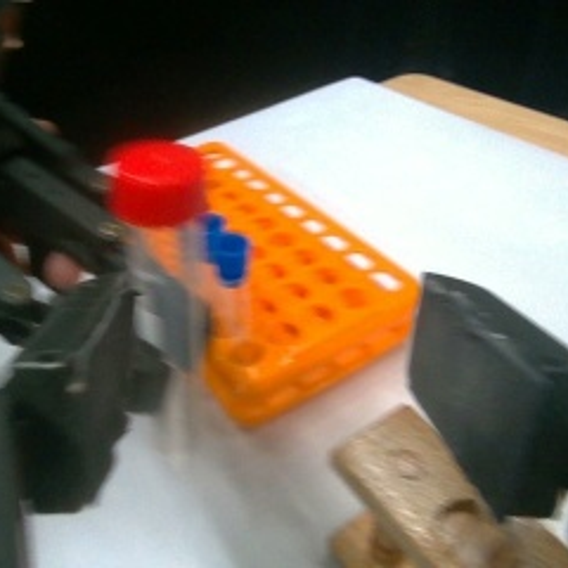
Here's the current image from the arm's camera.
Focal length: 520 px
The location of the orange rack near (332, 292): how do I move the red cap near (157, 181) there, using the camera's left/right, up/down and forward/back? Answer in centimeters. right: 7.5 cm, down: 2.5 cm, forward: 17.9 cm
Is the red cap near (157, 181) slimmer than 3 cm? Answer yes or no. yes
